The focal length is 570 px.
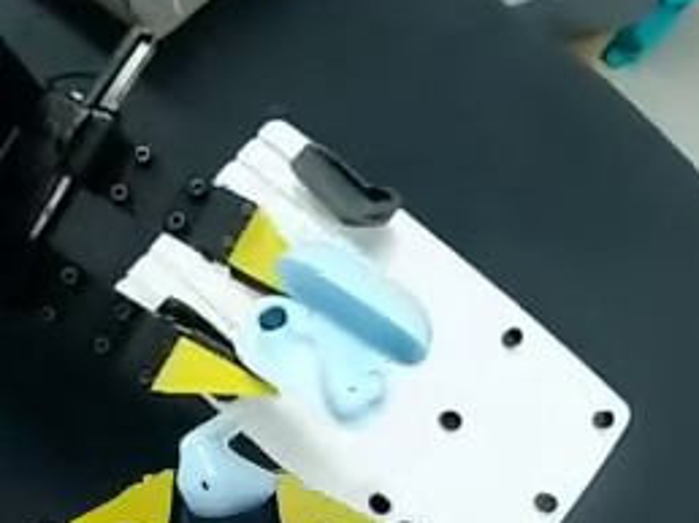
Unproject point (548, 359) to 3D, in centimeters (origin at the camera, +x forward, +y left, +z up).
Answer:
(32.9, -12.2, -5.8)

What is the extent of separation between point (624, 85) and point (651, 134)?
1074 mm

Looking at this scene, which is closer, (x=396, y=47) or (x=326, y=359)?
(x=326, y=359)

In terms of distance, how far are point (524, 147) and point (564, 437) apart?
0.19 m

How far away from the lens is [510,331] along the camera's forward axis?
12.82 inches

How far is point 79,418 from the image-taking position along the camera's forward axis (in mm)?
308

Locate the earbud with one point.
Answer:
[218,464]

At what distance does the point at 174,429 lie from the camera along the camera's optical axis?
312mm

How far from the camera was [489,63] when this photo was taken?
0.39m

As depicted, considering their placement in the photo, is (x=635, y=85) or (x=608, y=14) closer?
(x=608, y=14)

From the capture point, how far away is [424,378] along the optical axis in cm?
32.1

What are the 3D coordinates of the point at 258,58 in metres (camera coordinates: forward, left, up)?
(0.381, 0.060, 0.143)

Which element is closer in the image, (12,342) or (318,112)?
(12,342)

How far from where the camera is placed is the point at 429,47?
1.287 feet

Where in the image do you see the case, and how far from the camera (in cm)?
(345, 326), 15.8 cm

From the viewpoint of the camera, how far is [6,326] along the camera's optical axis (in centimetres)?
31.7

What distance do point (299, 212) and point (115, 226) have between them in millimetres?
182

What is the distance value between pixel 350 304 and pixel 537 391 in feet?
0.71

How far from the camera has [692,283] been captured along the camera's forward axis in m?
0.36
